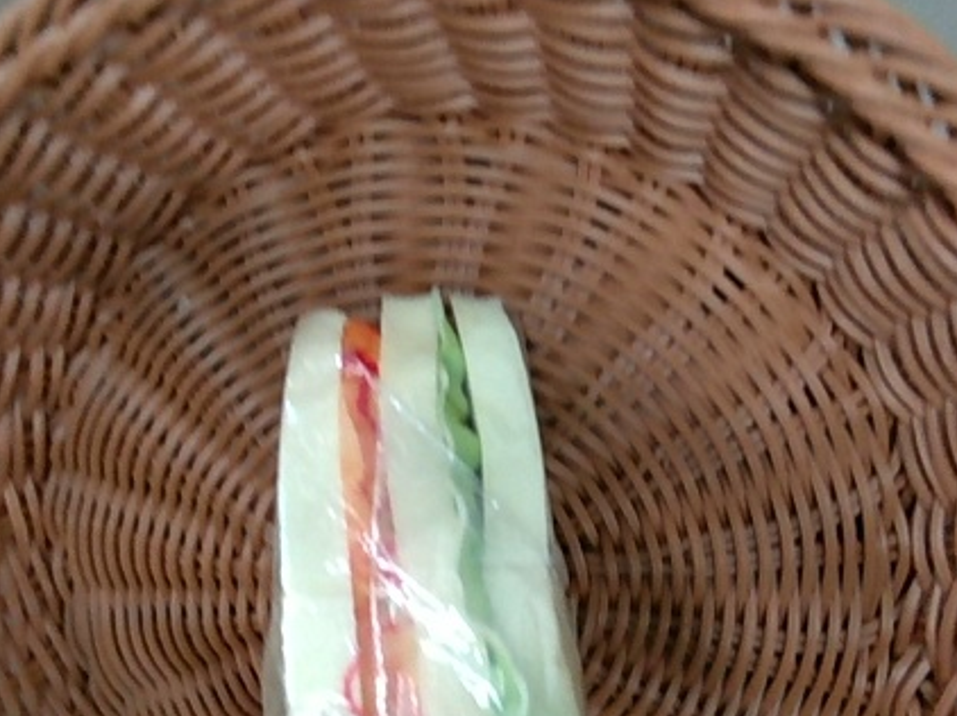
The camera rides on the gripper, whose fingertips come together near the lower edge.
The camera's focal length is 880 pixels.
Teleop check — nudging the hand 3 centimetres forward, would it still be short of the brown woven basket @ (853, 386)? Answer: Yep
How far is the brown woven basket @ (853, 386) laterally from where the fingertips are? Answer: Should be 10.2 centimetres to the right.
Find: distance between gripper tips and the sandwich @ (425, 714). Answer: 2.3 centimetres, roughly.
